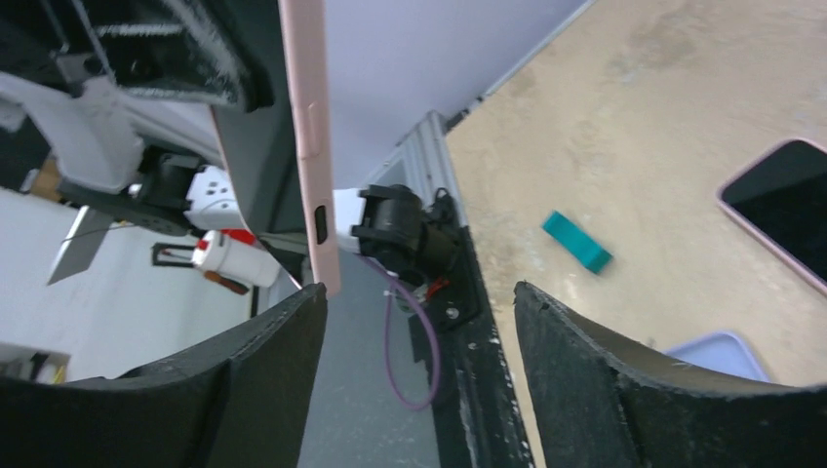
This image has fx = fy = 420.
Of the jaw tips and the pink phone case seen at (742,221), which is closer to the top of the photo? the pink phone case seen at (742,221)
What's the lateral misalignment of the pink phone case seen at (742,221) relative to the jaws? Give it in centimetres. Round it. right 26
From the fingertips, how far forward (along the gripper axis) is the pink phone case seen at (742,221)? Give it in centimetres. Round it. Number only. 16
